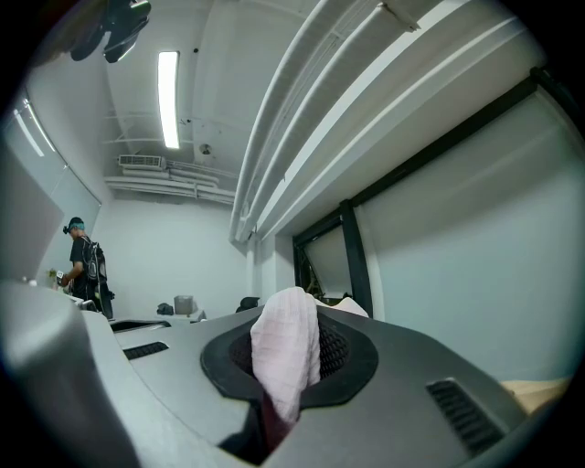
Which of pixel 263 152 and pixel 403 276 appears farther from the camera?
pixel 263 152

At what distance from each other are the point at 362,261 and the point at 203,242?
2504 mm

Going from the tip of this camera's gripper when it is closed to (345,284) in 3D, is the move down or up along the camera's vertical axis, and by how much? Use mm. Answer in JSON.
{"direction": "down", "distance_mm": 454}

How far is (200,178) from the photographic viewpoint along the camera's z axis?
6.989ft

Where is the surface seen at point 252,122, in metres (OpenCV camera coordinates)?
(-0.597, -1.631, 1.605)

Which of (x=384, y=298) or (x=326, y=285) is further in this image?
(x=326, y=285)

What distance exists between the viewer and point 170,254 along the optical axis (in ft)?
6.131

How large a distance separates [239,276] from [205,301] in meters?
0.726

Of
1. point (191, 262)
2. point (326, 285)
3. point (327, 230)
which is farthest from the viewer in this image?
point (191, 262)

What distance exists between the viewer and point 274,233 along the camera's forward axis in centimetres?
177.6

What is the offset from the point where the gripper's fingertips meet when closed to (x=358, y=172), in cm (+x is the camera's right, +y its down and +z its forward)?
(41.0, -44.6, 66.2)

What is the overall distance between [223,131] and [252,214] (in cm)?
146.2

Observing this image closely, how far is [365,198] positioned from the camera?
3.200 ft

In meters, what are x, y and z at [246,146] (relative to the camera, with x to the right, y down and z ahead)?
(-0.791, -1.465, 1.976)

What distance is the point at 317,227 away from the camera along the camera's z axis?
1427 mm

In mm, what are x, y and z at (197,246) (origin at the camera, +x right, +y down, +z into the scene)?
(-1717, 198, 2156)

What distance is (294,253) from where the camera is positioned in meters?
1.795

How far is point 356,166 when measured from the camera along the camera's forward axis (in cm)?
72.6

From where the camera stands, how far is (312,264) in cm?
175.2

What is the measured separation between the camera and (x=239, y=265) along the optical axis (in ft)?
7.941

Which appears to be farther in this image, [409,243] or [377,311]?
[377,311]

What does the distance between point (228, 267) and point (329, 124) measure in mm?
2486

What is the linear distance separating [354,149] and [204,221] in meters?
2.658

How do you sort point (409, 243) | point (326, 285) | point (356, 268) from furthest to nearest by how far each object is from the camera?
point (326, 285), point (356, 268), point (409, 243)

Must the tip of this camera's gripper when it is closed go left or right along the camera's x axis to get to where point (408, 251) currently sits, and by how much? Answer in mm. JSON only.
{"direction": "right", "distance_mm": 703}

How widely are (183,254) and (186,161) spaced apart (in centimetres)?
172.4

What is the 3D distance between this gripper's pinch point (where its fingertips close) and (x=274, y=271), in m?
1.601
